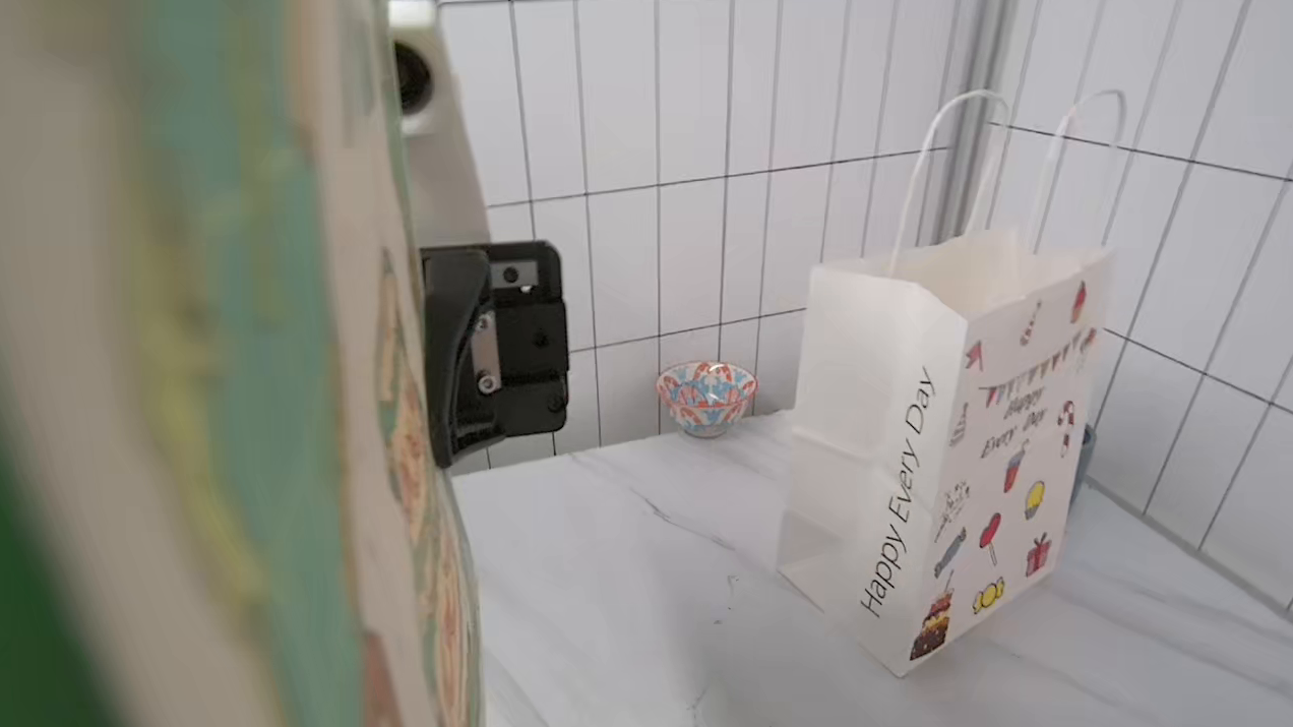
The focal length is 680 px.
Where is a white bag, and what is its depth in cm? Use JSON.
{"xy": [949, 342], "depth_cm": 41.0}
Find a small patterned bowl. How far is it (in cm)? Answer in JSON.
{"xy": [705, 392], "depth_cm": 80.1}
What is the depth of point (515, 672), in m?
0.538
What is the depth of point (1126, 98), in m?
0.636
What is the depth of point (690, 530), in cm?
67.0
